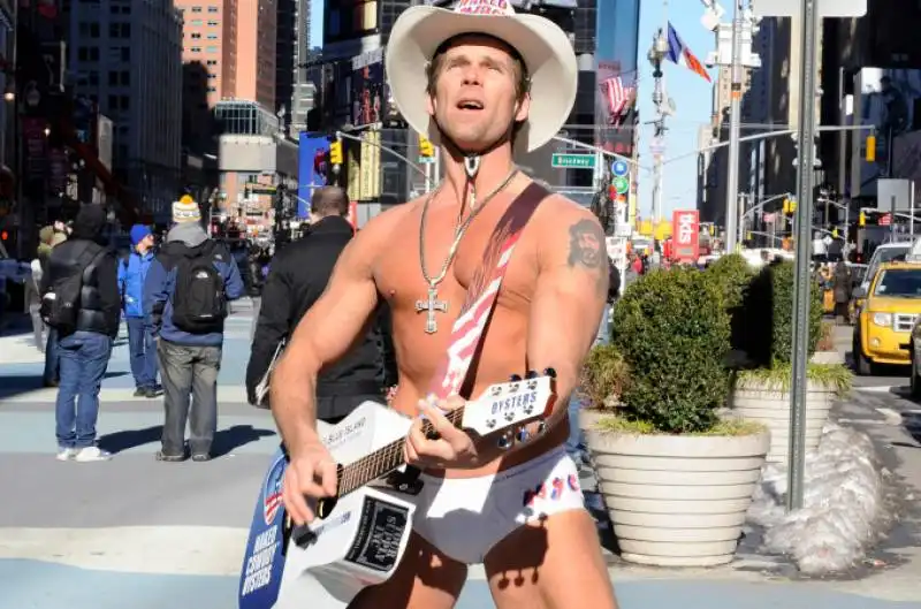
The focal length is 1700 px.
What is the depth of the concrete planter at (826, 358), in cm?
1424.2
